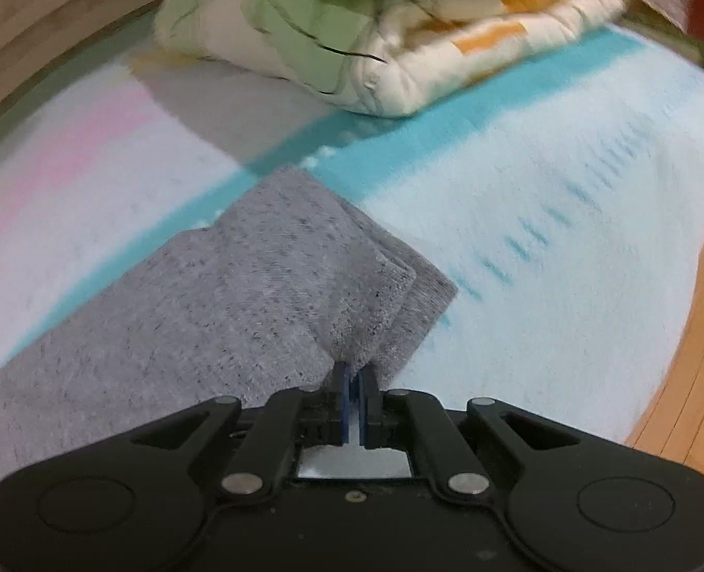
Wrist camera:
What's the distance to the folded quilt located at 348,32 from the camera position?
Answer:
23.0 centimetres
Pixel 283,499 — depth?
Answer:
5.3 centimetres
how far behind pixel 571,402, depth-wise, is pixel 511,124?
Answer:
9.8 centimetres
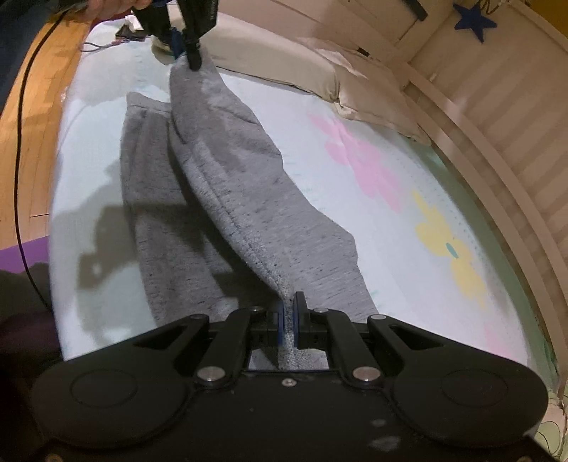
What's the distance to the slatted bed rail located at 497,149 from the camera position?
Answer:
84.1 centimetres
The bed sheet located at 349,148 — depth?
Answer:
53.3 centimetres
how far behind pixel 273,36, depth-wise, is pixel 495,158?
Answer:
30.6 centimetres
